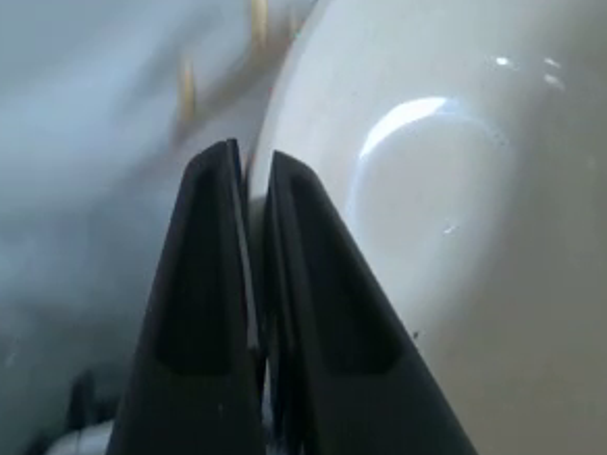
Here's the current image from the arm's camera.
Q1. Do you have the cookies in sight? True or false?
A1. False.

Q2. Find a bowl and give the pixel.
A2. (597, 196)

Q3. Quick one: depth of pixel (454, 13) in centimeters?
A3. Approx. 15 centimetres.

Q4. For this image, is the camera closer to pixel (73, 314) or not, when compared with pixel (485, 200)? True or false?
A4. False.

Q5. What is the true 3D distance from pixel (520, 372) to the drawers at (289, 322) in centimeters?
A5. I'd need a view that shows the drawers, and this one doesn't.

